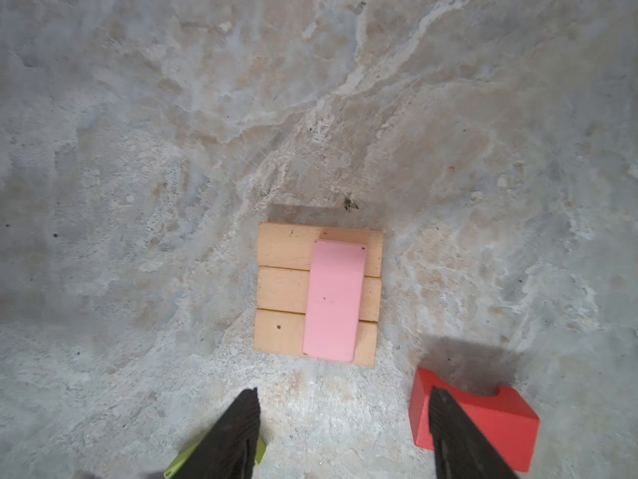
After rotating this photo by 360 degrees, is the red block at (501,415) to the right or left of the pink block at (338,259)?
right
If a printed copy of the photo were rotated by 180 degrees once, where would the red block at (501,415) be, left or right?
left
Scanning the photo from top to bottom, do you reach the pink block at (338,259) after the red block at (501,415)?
no
